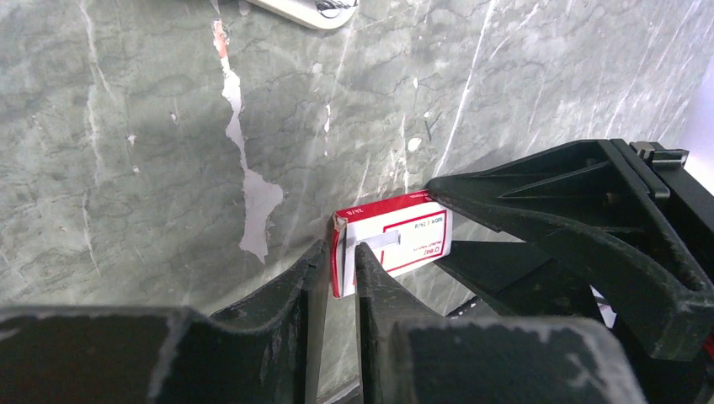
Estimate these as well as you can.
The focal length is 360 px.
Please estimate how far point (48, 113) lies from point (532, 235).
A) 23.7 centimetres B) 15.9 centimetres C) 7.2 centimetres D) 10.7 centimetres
B
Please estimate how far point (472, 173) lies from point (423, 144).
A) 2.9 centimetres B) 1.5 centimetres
A
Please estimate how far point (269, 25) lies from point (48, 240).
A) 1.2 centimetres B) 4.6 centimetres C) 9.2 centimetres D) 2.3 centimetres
C
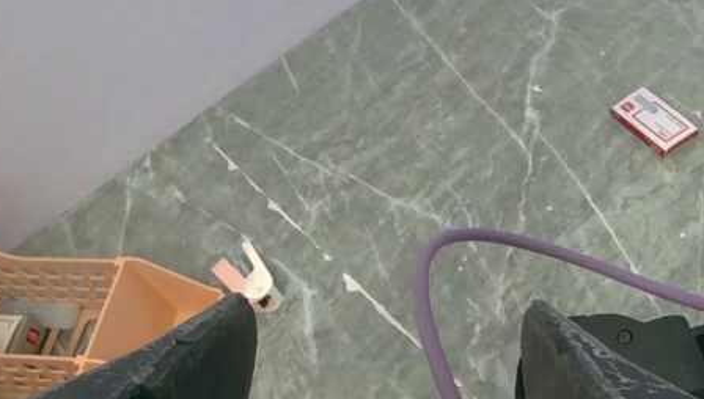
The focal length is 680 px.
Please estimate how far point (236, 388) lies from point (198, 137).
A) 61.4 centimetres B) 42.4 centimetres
A
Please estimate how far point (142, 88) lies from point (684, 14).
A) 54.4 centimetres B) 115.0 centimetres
A
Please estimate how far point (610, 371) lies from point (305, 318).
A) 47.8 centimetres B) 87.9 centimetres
A
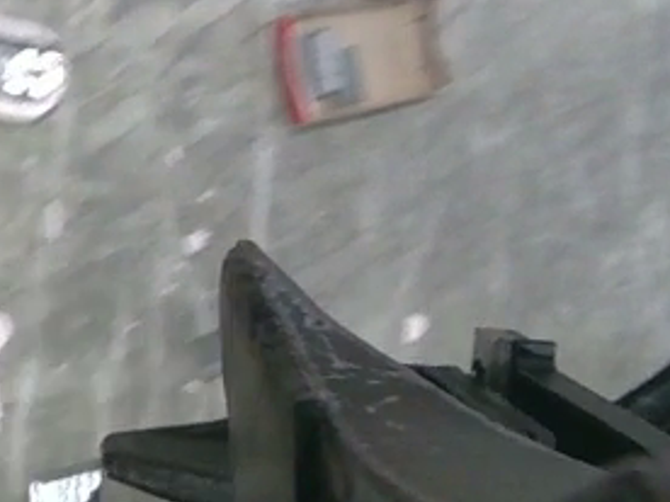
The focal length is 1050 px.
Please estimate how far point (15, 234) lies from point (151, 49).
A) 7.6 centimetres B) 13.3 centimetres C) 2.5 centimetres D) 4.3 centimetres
A
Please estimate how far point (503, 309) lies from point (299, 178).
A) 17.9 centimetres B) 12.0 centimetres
B
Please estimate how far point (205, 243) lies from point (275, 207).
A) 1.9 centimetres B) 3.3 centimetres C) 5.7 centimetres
B
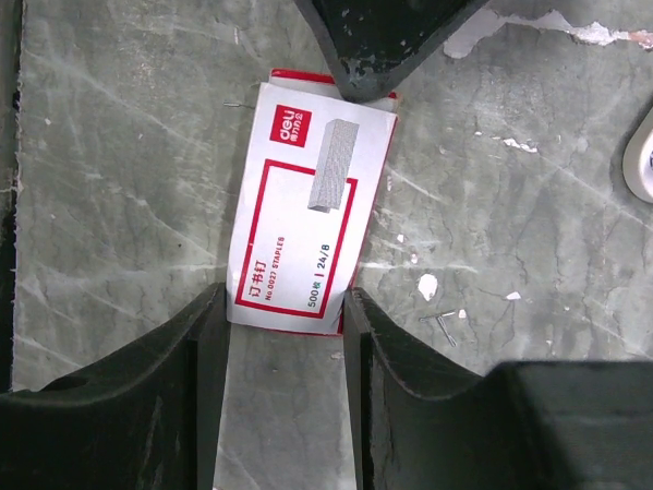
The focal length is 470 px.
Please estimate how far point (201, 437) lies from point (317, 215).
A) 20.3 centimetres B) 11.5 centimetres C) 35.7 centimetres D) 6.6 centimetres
D
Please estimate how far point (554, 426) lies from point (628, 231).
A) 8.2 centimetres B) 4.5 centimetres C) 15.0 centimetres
C
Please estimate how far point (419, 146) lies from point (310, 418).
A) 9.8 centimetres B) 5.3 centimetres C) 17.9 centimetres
A
